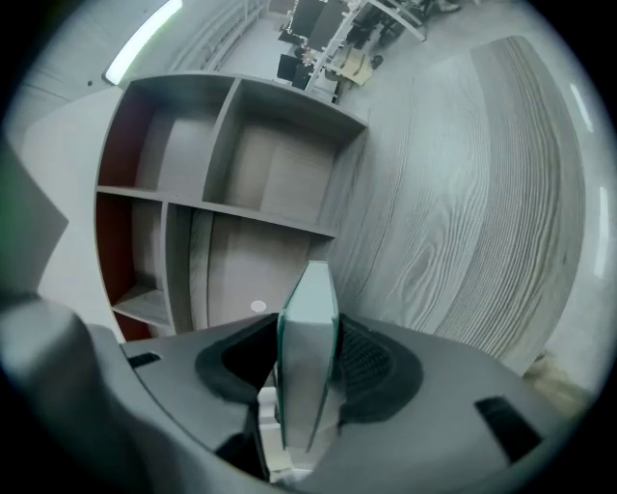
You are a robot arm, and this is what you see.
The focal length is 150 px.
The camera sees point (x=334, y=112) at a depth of 24 cm.
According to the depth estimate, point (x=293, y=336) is 8 cm from the camera.
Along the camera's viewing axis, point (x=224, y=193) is 33 cm out.
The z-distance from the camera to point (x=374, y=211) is 22 cm.
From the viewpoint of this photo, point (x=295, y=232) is 42 cm away.
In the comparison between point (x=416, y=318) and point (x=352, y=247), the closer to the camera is point (x=416, y=318).
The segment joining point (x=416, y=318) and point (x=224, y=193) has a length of 44 cm.
